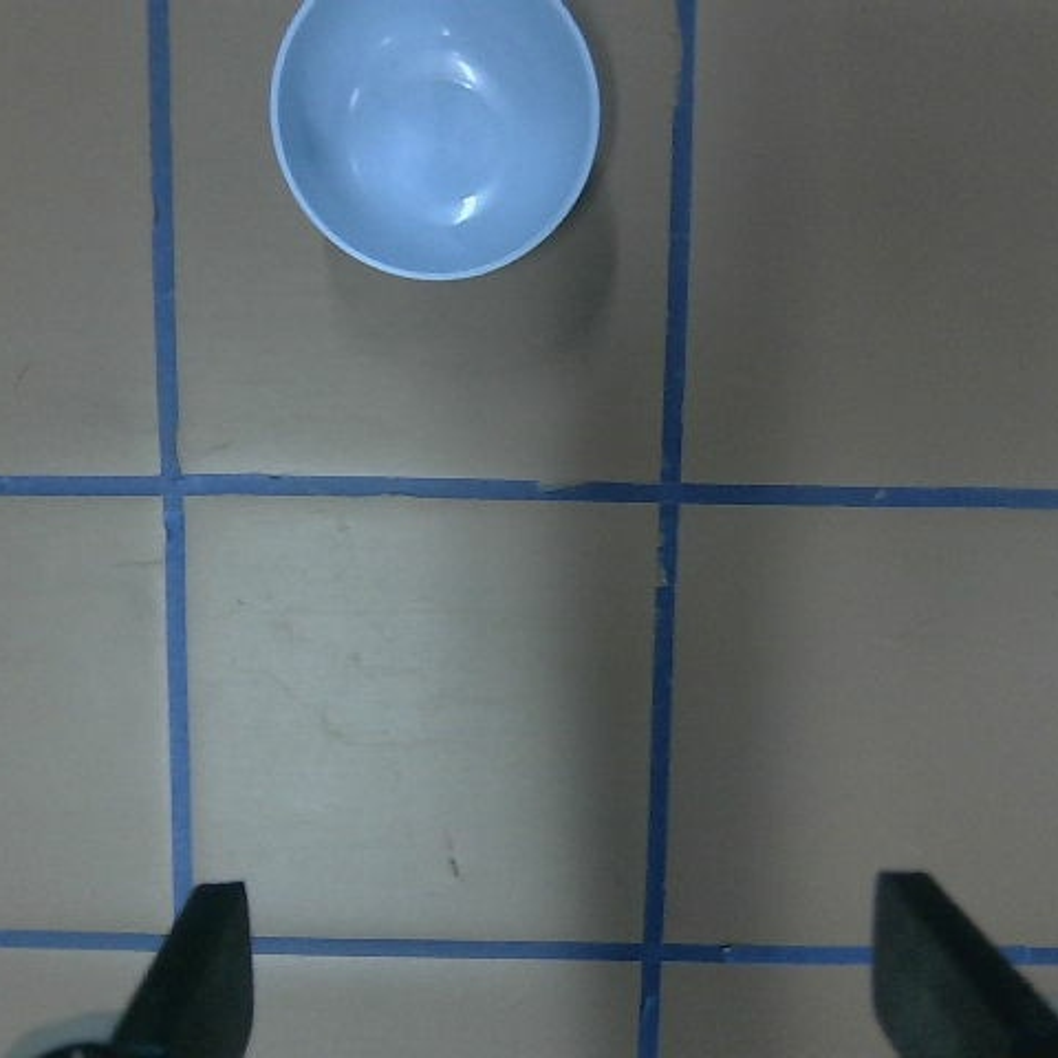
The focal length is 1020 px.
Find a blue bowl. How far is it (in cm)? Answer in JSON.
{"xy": [437, 122], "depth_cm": 46.8}
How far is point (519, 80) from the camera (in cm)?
45.4
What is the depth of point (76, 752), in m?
0.52
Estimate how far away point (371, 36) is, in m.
0.45
